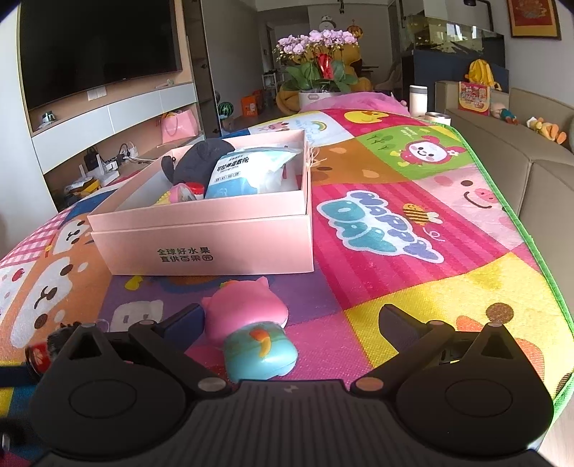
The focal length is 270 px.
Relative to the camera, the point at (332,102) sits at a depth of 2.6ft.
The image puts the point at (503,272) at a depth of 0.6ft.
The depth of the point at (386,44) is 12.5ft.
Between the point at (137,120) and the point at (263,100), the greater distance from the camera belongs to the point at (263,100).
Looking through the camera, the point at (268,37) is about 14.8ft away.
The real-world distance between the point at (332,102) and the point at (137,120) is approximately 4.5ft.
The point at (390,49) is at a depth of 12.5ft.
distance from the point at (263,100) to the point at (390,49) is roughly 8.7ft
